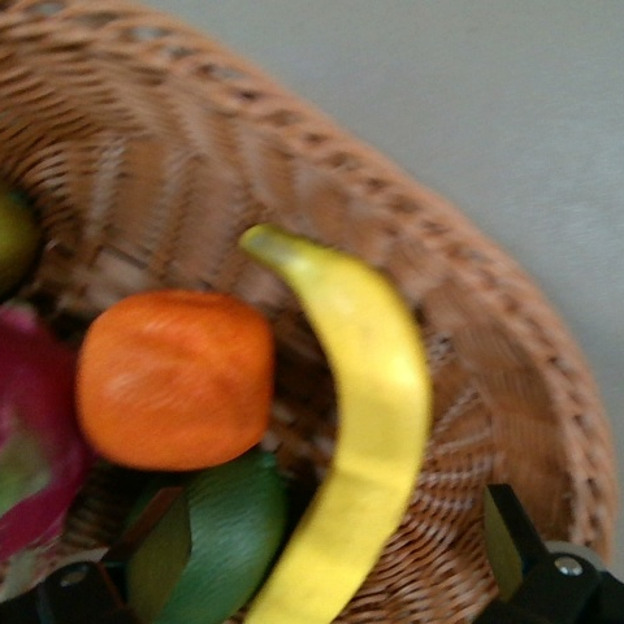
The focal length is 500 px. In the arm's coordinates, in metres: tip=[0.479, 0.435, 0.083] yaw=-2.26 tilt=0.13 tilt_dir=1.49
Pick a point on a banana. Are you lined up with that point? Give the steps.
Banana: pixel (358, 430)
Going straight down, the gripper lands at: (351, 450)
Error right in the image ≈ 0.002 m
Error up in the image ≈ 0.008 m
Image right, in the arm's axes = (cos(yaw), sin(yaw)) = (cos(-2.26), sin(-2.26)) = (-0.636, -0.772)
Image up, in the arm's axes = (-sin(yaw), cos(yaw)) = (0.772, -0.636)
Move = error right × image right + error up × image up = 0.002 × (-0.636, -0.772) + 0.008 × (0.772, -0.636) = (0.005, -0.007) m
Goal = tip + move = (0.479, 0.435) + (0.005, -0.007) = (0.484, 0.428) m
Length of the move = √(0.005² + (-0.007)²) = 0.009 m
Lined up (within 0.02 m)? 0.009 < 0.02, so yes
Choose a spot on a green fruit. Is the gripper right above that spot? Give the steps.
Green fruit: pixel (213, 544)
Going straight down, the gripper lands at: (351, 450)
Error right in the image ≈ -0.053 m
Error up in the image ≈ -0.035 m
Image right, in the arm's axes = (cos(yaw), sin(yaw)) = (cos(-2.26), sin(-2.26)) = (-0.636, -0.772)
Image up, in the arm's axes = (-sin(yaw), cos(yaw)) = (0.772, -0.636)
Move = error right × image right + error up × image up = -0.053 × (-0.636, -0.772) + (-0.035) × (0.772, -0.636) = (0.007, 0.063) m
Goal = tip + move = (0.479, 0.435) + (0.007, 0.063) = (0.486, 0.498) m
Length of the move = √(0.007² + 0.063²) = 0.063 m
Lined up (within 0.02 m)? 0.063 ≥ 0.02, so no
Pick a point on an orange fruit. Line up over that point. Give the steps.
Orange fruit: pixel (176, 377)
Going straight down, the gripper lands at: (351, 450)
Error right in the image ≈ -0.057 m
Error up in the image ≈ 0.036 m
Image right, in the arm's axes = (cos(yaw), sin(yaw)) = (cos(-2.26), sin(-2.26)) = (-0.636, -0.772)
Image up, in the arm's axes = (-sin(yaw), cos(yaw)) = (0.772, -0.636)
Move = error right × image right + error up × image up = -0.057 × (-0.636, -0.772) + 0.036 × (0.772, -0.636) = (0.064, 0.021) m
Goal = tip + move = (0.479, 0.435) + (0.064, 0.021) = (0.543, 0.456) m
Length of the move = √(0.064² + 0.021²) = 0.067 m
Lined up to begin with (within 0.02 m)? 0.067 ≥ 0.02, so no
